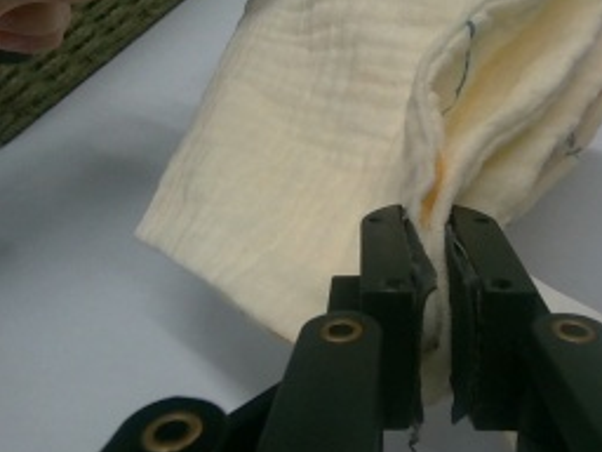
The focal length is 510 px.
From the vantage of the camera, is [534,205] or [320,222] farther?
[534,205]

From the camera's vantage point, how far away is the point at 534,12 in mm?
120

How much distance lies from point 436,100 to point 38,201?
26.8cm

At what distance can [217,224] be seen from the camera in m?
0.162

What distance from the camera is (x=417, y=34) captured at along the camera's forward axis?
136mm

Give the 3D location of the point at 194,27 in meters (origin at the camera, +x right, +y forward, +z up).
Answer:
(-0.074, 0.373, 0.140)

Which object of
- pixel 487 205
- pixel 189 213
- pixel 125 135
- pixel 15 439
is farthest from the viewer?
pixel 125 135

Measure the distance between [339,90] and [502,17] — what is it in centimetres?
5.1

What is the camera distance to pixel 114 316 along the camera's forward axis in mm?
239

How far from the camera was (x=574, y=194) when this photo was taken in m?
0.181

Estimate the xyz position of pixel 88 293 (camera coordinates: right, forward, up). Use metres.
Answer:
(-0.096, 0.253, -0.031)

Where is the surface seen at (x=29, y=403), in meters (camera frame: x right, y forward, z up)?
(-0.109, 0.229, -0.073)

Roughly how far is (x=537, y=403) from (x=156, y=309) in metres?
0.189

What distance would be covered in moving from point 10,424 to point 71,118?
0.658 feet

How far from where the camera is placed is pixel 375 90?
0.453ft

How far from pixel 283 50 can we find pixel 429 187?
0.303 ft

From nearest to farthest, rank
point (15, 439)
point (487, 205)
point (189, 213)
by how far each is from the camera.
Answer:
point (487, 205) → point (189, 213) → point (15, 439)

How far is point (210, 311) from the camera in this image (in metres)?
0.219

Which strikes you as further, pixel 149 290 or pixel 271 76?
pixel 149 290

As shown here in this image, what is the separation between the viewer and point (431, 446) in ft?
0.511

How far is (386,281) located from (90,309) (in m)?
0.201

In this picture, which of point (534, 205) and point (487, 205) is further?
point (534, 205)

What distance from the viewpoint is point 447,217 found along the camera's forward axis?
10.1 centimetres
